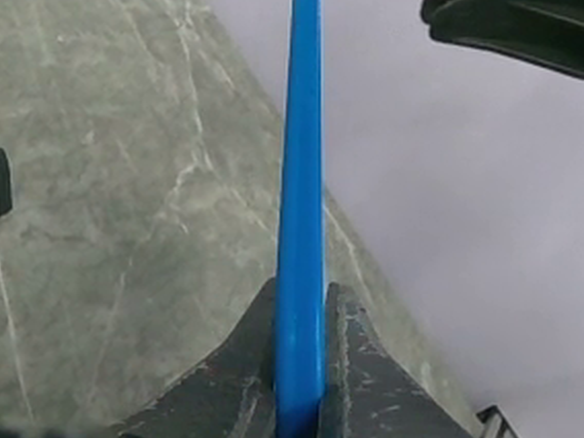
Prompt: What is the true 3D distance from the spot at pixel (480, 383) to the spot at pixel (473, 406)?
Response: roughly 2.5 cm

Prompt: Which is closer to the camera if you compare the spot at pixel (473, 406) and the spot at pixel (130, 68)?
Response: the spot at pixel (130, 68)

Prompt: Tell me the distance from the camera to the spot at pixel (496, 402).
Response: roughly 79.3 cm

